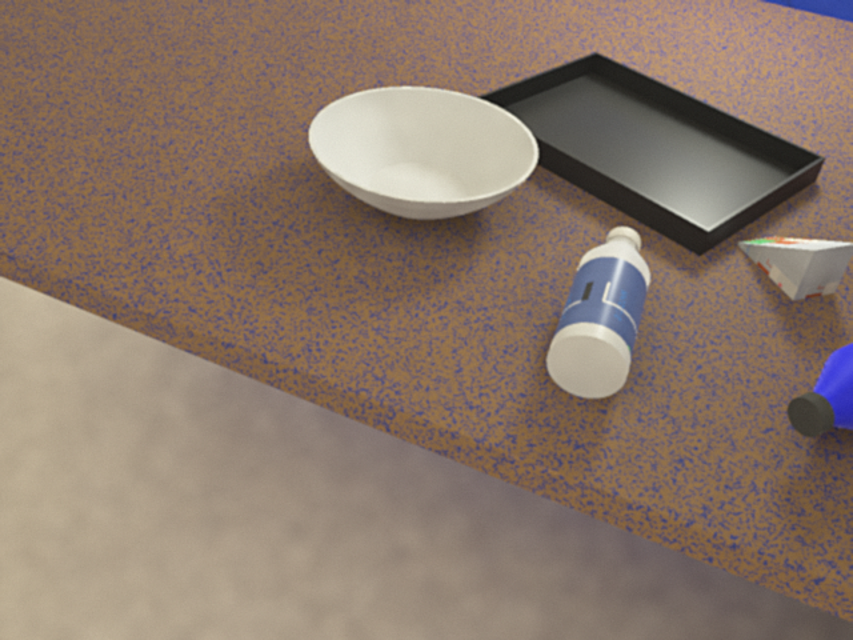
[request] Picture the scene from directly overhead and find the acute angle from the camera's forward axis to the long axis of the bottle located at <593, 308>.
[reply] 14°
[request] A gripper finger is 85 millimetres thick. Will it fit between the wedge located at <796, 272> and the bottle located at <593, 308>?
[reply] yes
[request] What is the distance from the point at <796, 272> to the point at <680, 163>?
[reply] 223 millimetres
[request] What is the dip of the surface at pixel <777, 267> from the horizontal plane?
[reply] 90°
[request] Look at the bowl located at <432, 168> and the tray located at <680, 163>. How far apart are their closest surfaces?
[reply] 38 millimetres
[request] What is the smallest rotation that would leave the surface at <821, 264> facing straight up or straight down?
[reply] 90°
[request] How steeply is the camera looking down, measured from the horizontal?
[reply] 40°
